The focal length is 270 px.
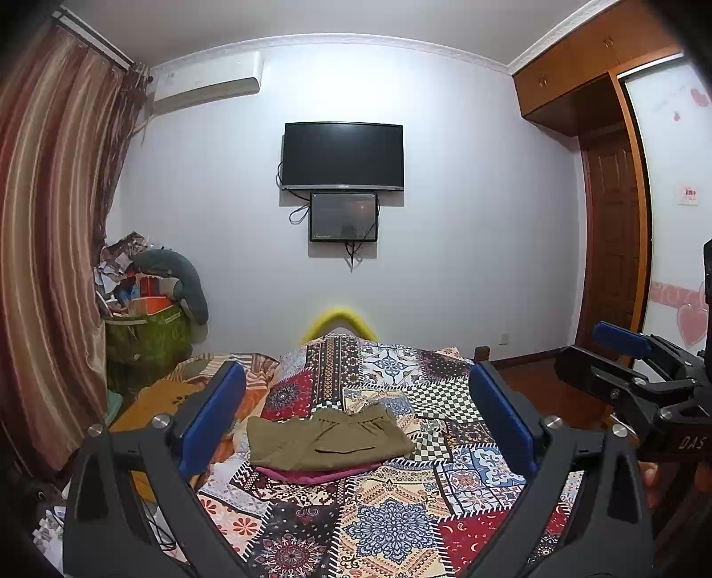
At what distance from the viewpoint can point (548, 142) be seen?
1.665 metres

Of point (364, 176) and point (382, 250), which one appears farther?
point (382, 250)

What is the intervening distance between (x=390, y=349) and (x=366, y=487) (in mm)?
621

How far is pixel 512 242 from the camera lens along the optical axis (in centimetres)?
176.4

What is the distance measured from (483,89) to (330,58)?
3.849ft

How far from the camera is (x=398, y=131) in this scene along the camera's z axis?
1497 millimetres

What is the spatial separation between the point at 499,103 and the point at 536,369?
2167 millimetres

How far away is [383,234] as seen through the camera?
1663mm

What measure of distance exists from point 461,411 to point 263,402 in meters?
0.579

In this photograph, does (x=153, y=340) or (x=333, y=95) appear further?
(x=333, y=95)

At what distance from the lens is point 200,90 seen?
1285mm

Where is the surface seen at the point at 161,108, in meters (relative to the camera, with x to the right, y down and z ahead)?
(-1.476, -1.343, 1.323)

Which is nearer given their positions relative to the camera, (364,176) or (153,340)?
(153,340)

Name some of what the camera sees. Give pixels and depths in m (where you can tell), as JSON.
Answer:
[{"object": "quilt", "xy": [400, 524]}, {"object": "magenta garment", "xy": [307, 475], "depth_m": 0.421}]

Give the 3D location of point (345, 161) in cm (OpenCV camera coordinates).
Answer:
(-7.0, -73.9, 149.7)

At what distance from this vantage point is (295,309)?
1681 millimetres

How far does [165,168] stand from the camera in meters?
1.441

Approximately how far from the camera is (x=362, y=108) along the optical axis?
1511mm
